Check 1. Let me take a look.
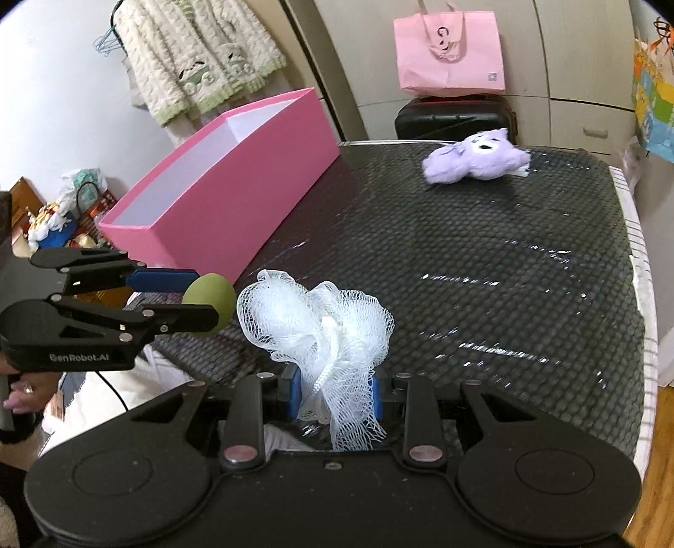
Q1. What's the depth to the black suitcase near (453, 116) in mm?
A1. 700 mm

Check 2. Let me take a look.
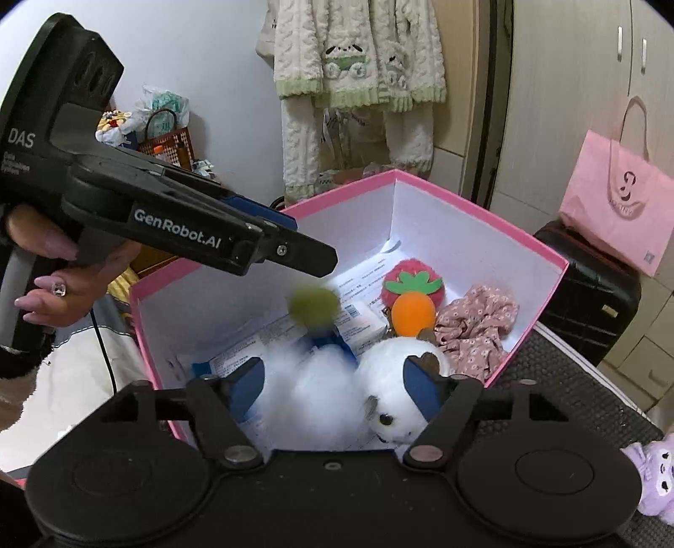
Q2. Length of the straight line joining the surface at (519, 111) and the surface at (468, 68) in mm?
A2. 261 mm

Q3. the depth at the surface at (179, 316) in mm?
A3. 229 mm

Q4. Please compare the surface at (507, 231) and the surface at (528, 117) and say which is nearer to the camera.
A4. the surface at (507, 231)

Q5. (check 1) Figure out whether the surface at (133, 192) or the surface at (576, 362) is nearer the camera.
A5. the surface at (576, 362)

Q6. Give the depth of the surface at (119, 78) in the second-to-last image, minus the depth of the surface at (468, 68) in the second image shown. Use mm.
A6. 219 mm

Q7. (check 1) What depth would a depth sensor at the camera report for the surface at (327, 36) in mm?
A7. 827 mm

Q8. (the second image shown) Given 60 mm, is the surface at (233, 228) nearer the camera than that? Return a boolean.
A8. false

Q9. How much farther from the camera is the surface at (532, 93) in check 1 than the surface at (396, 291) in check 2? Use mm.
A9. 405 mm

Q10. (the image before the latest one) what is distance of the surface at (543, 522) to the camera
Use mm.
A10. 31 mm

